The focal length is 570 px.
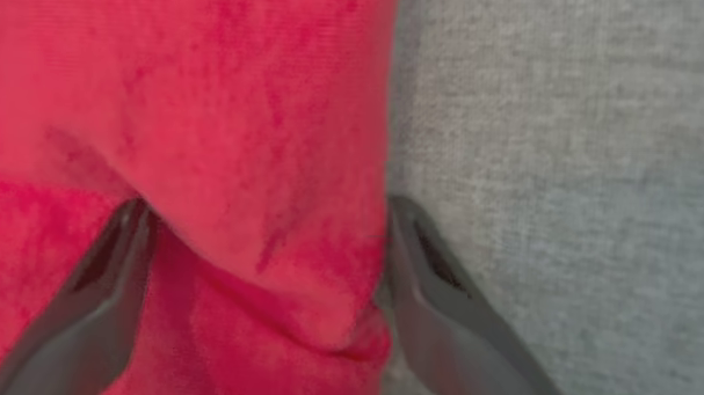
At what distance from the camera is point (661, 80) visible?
86 mm

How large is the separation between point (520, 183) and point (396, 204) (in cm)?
1.9

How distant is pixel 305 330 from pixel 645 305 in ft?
0.167

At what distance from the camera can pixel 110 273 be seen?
0.279 ft

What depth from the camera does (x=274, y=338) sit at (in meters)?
0.104

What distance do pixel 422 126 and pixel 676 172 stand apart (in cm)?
3.5

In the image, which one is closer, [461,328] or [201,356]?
[461,328]

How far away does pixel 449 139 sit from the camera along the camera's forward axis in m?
0.094

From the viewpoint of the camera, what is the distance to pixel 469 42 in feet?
0.300

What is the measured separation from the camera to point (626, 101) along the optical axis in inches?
3.45

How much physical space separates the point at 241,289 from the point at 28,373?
4.2 cm

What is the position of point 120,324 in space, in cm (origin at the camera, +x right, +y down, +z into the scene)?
(-3.4, 1.9, 8.2)

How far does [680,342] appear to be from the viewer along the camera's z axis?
9.1 cm

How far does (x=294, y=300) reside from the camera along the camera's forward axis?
0.099m

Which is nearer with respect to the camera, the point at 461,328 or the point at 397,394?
the point at 461,328

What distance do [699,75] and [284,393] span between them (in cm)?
8.0

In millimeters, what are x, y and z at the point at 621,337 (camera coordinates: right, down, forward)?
(38, 20, 93)

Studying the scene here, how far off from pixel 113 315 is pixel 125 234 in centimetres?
1.8

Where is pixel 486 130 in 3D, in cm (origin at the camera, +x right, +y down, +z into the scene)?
(2.0, -1.0, 9.3)

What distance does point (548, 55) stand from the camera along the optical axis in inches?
3.52
